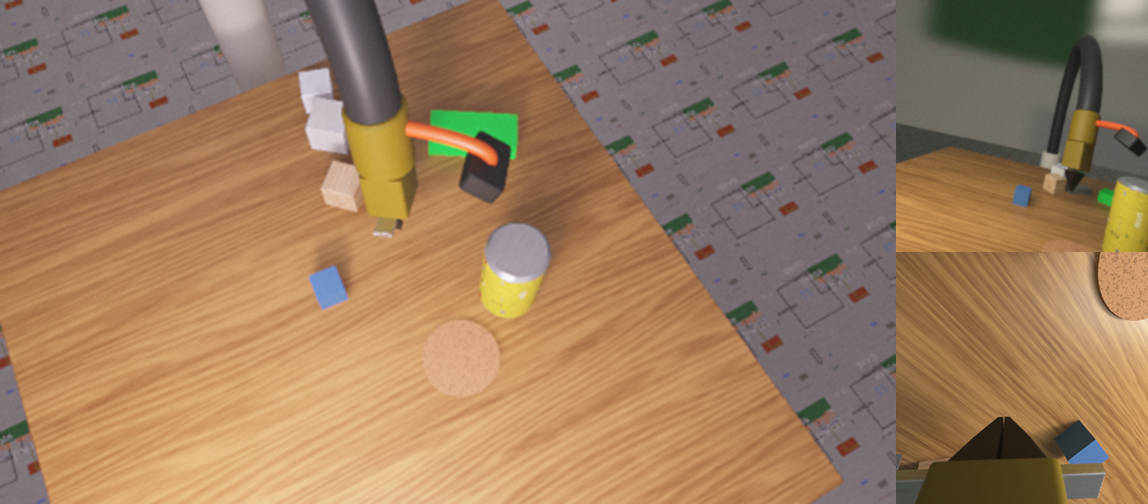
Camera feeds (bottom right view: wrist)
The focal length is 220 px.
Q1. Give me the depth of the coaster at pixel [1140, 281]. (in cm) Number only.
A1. 16.9

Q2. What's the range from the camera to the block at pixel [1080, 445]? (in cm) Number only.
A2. 19.3

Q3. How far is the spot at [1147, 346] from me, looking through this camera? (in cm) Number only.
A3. 20.1

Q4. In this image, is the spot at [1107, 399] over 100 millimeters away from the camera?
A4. Yes

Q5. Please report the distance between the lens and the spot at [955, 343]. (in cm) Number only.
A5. 15.8

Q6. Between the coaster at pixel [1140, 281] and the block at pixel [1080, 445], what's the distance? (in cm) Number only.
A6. 14.7

